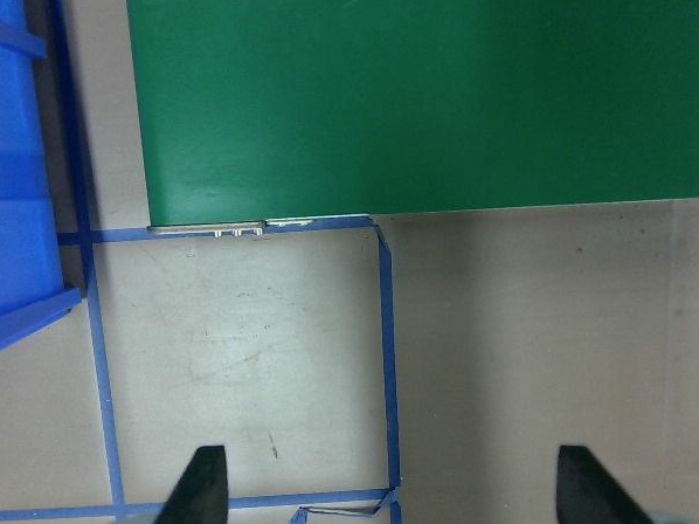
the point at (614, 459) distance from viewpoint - 47.6 cm
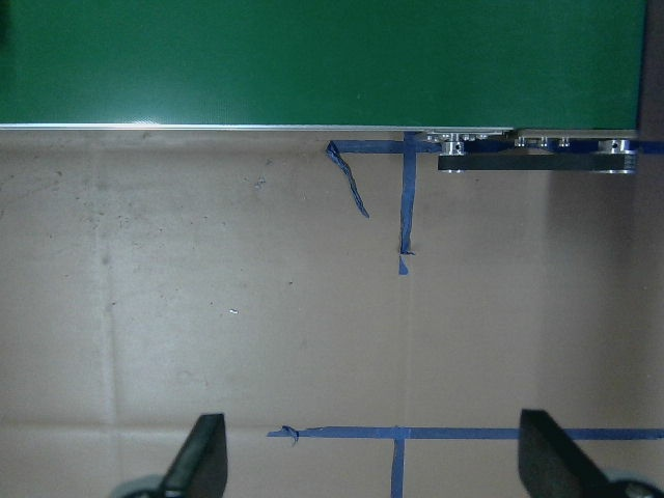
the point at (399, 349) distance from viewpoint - 40.5 cm
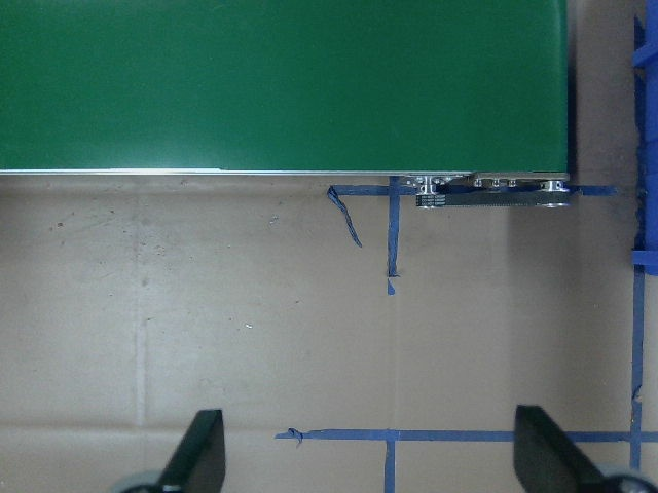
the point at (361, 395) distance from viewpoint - 47.0 cm
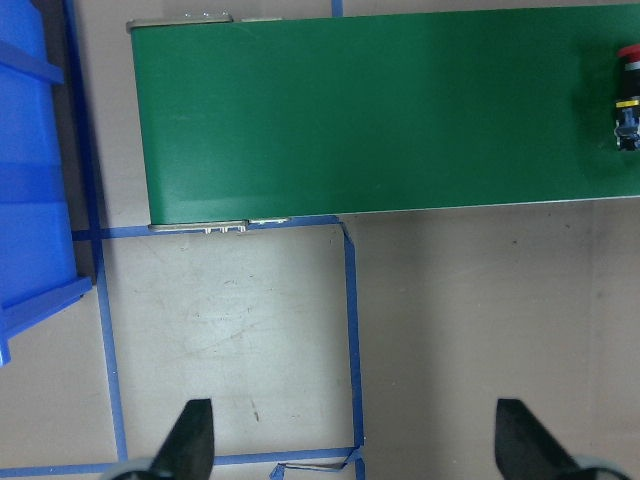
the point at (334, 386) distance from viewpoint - 46.6 cm
